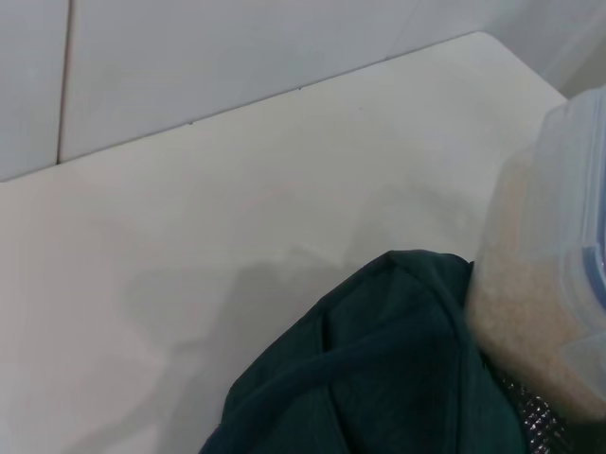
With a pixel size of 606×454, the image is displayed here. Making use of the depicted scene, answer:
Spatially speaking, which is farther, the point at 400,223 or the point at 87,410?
the point at 400,223

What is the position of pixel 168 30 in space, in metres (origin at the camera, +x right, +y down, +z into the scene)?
(-0.083, -0.128, 0.374)

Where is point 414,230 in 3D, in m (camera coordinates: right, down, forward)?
(0.102, 0.000, 0.503)

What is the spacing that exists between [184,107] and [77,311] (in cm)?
18.3

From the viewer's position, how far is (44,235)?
368 millimetres

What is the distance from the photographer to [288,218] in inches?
17.89

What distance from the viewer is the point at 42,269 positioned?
354 mm

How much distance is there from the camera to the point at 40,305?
34.0 centimetres

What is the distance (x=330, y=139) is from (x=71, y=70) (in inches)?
9.78

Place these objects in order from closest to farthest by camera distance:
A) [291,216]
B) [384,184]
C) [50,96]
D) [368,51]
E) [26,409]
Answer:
[26,409] → [50,96] → [291,216] → [384,184] → [368,51]

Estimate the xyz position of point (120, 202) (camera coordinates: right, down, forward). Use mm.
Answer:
(-123, -19, 403)

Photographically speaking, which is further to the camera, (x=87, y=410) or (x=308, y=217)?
(x=308, y=217)

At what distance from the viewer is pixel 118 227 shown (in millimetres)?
391

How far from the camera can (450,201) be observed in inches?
21.45

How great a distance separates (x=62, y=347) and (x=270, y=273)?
14.6 centimetres

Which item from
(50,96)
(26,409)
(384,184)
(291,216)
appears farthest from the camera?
(384,184)

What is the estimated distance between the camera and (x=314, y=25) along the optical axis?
0.48m

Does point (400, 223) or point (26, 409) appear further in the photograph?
point (400, 223)

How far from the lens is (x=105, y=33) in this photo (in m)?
0.34

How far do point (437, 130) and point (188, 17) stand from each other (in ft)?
1.04

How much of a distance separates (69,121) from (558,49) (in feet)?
3.54

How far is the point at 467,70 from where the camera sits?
2.305 ft

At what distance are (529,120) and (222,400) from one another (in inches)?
20.60
